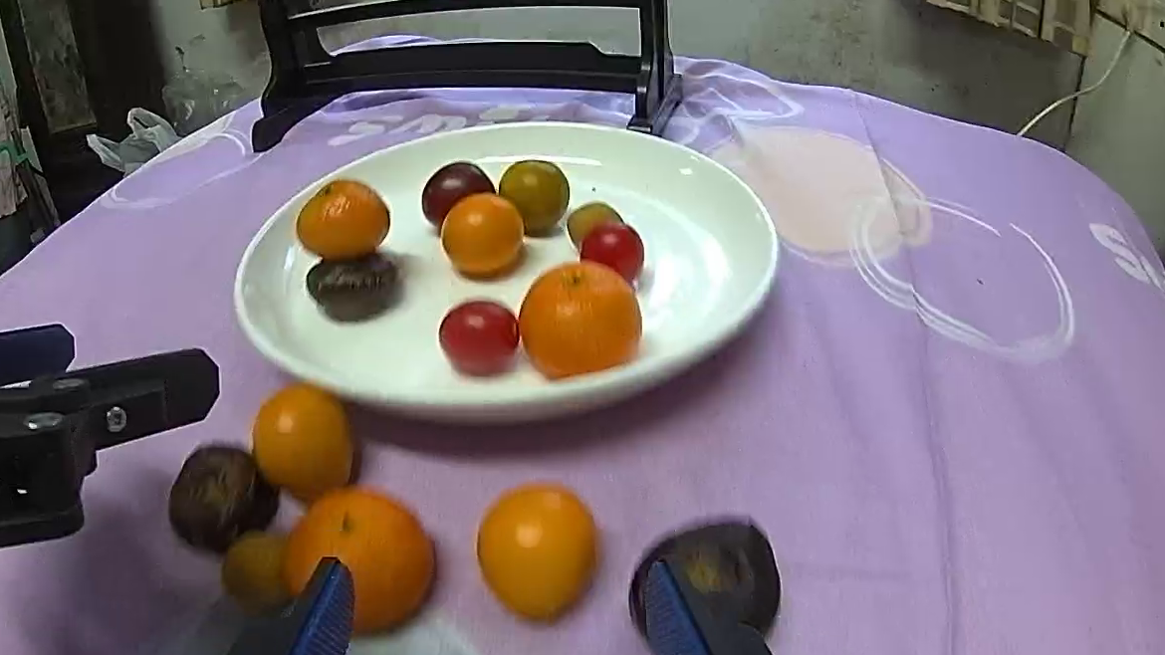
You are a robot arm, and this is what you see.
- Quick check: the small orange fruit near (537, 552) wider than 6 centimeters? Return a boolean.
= false
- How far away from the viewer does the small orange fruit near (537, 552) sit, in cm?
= 16.7
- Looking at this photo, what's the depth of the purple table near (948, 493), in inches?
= 7.2
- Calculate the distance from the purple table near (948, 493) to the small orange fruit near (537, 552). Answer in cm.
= 15.7
